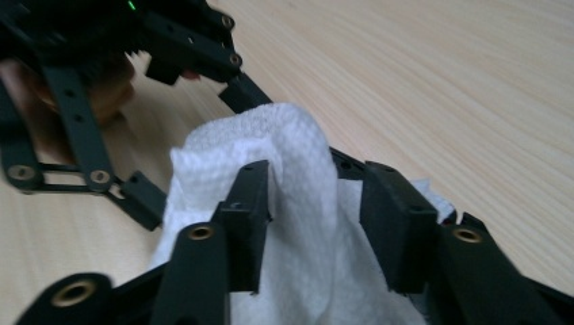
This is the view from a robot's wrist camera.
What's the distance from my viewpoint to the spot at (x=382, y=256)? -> I'd say 7.7 centimeters.
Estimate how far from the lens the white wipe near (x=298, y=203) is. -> The camera is 9.1 centimeters from the white wipe near (x=298, y=203).
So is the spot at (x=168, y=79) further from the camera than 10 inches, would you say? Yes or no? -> No.
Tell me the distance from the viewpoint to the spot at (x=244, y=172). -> Estimated at 8.6 centimeters.
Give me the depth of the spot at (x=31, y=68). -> Its depth is about 12.4 centimeters.
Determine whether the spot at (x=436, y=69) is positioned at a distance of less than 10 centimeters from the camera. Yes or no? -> No.
